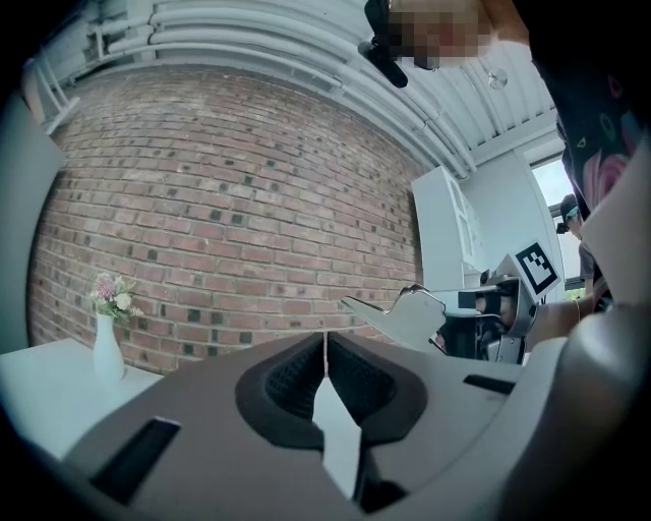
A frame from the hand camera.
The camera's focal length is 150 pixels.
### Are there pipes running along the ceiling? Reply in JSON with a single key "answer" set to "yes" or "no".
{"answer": "yes"}

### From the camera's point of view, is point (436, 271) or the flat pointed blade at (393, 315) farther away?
In terms of distance to the camera, between the flat pointed blade at (393, 315) and point (436, 271) the larger belongs to point (436, 271).

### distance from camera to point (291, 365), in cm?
In camera coordinates, point (291, 365) has a depth of 6.6 centimeters.

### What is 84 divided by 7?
It is 12.

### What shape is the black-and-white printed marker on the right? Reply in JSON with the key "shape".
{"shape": "square"}

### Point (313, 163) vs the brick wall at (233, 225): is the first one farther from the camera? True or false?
true

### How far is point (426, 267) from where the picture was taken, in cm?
The scene depth at point (426, 267) is 89.9 centimeters.

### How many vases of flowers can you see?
There is one vase of flowers.

